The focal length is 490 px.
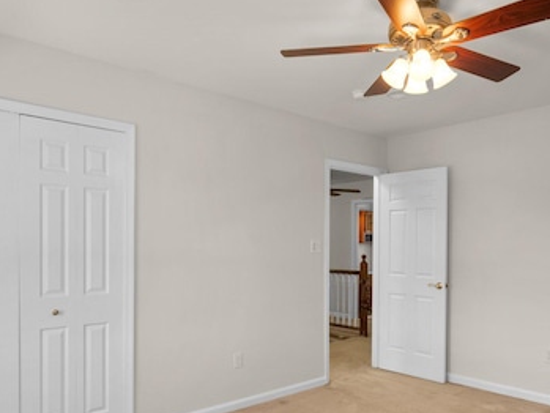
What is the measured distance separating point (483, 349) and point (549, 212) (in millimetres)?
1383

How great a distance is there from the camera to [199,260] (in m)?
3.78

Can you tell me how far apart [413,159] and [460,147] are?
540mm

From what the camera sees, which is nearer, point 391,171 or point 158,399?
point 158,399

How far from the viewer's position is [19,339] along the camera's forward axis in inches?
117

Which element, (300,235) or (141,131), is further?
(300,235)

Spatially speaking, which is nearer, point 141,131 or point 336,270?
point 141,131

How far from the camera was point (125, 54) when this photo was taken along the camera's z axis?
3289 mm

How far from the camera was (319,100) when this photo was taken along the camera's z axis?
4.04 metres

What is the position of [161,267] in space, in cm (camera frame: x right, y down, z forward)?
(-81, 45, 358)

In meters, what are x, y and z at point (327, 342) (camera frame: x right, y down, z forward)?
(0.51, 1.33, 4.59)

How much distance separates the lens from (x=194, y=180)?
3.79m

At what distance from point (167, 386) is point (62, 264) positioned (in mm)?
1151

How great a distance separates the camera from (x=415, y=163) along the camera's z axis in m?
5.00

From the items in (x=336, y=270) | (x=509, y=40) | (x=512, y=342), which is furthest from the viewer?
(x=336, y=270)

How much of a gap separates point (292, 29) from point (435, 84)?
920 millimetres

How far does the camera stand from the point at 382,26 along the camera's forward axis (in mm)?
2698

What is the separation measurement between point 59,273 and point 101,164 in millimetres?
749

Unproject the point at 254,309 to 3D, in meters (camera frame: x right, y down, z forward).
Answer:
(-0.16, 0.88, 4.07)

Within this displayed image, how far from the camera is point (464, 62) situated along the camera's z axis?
240cm

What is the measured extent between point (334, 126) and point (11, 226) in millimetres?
2920

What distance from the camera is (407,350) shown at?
476 cm

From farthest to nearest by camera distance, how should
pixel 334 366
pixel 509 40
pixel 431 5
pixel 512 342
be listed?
pixel 334 366 > pixel 512 342 > pixel 509 40 > pixel 431 5
